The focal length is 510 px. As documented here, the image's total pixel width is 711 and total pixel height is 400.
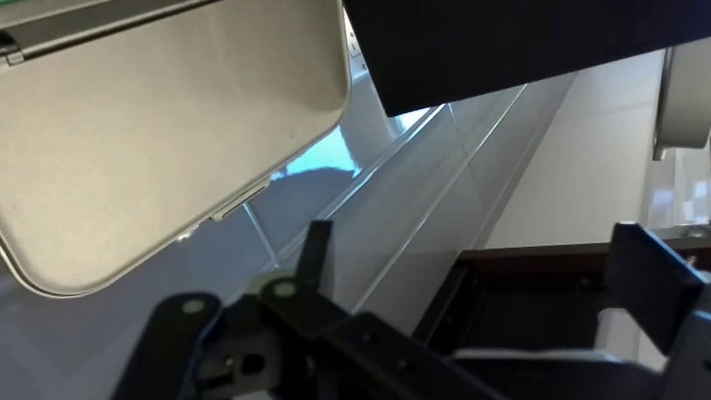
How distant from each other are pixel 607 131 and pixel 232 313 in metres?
1.06

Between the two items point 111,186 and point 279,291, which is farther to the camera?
point 111,186

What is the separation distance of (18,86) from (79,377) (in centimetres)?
19.4

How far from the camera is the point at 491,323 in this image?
2.022 ft

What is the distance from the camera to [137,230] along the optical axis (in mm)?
254

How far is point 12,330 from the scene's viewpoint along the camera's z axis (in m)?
0.29

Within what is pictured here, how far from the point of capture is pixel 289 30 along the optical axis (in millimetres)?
308

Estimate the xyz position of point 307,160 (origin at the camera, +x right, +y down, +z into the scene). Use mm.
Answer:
(-46, -39, 496)

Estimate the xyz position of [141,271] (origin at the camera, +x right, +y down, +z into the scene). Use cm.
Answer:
(-14.4, 4.8, 35.1)

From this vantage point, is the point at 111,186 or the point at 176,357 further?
the point at 111,186

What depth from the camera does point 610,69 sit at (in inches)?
52.57

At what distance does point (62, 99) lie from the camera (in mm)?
211

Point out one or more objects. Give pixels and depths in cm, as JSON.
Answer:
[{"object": "lid", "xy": [148, 132], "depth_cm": 24.6}]

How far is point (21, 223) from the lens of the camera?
8.27 inches

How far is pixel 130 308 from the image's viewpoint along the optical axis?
0.34 m

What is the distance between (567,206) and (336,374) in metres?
0.79

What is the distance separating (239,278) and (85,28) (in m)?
0.25

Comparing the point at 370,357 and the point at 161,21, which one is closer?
the point at 370,357
